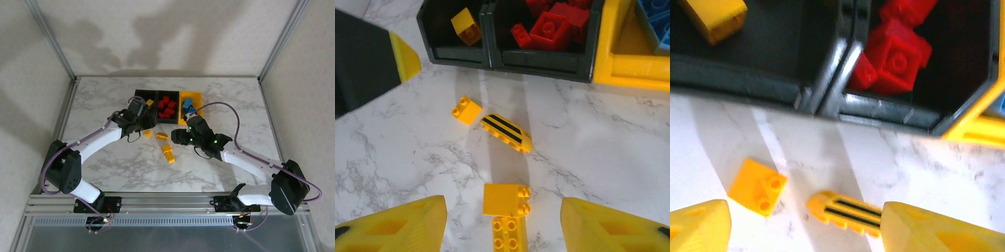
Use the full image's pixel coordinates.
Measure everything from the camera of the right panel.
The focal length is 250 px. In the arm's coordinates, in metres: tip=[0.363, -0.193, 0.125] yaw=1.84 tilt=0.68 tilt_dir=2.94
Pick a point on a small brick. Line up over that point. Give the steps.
Small brick: pixel (757, 186)
Spot straight below the gripper: (764, 187)
Offset right in the picture ≈ -0.004 m
Offset up in the picture ≈ 0.000 m
Picture right, in the arm's axes = (cos(yaw), sin(yaw)) = (cos(1.84), sin(1.84)) = (-0.266, 0.964)
Picture up, in the arm's axes = (-sin(yaw), cos(yaw)) = (-0.964, -0.266)
Move = offset right × picture right + offset up × picture up = -0.004 × (-0.266, 0.964) + 0.000 × (-0.964, -0.266) = (0.001, -0.004) m
New position = tip + move = (0.363, -0.193) + (0.001, -0.004) = (0.364, -0.197) m
Length of the move = √(0.001² + (-0.004)²) = 0.004 m
Lined up before the move (within 0.02 m)? 0.004 < 0.02, so yes
